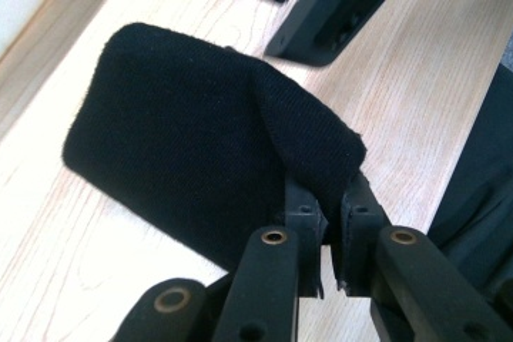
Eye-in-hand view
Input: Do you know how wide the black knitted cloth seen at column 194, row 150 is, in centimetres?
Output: Around 8.5 centimetres.
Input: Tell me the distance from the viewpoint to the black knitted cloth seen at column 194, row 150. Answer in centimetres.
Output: Around 9.8 centimetres.
